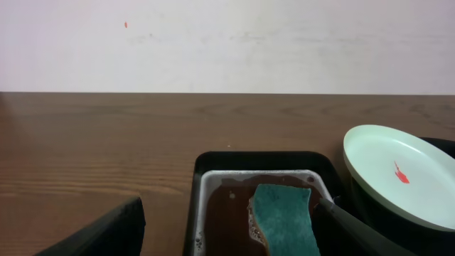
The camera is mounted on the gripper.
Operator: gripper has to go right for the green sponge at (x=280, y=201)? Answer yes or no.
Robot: yes
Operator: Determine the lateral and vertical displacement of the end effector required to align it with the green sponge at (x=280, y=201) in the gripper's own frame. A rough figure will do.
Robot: right 6 cm, down 12 cm
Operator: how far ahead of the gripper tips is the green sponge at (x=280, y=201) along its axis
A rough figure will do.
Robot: 13 cm
